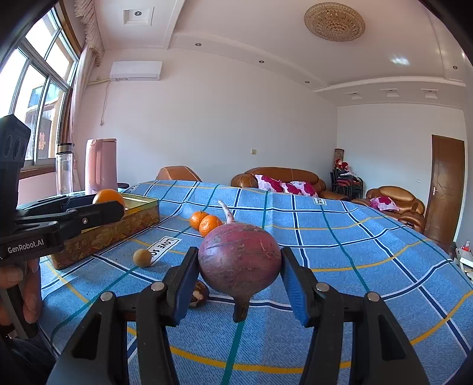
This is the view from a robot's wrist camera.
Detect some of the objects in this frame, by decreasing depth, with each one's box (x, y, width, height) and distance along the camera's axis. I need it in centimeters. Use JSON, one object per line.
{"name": "pink floral pillow", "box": [281, 181, 37, 16], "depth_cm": 292.6}
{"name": "brown leather sofa", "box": [231, 167, 118, 34], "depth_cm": 277.4}
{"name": "pink floral pillow", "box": [255, 174, 29, 18], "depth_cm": 262.6}
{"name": "pink floral pillow", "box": [370, 197, 30, 14], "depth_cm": 245.7}
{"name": "white air conditioner", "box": [110, 61, 52, 20], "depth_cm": 166.1}
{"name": "brown leather sofa", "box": [156, 166, 46, 16], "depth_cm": 155.9}
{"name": "pink electric kettle", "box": [85, 138, 32, 56], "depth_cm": 47.4}
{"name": "gold patterned box", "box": [49, 193, 110, 77], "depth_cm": 33.5}
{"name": "small round brown fruit", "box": [132, 249, 20, 18], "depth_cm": 21.0}
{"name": "small round brown fruit", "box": [189, 280, 20, 27], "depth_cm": 16.3}

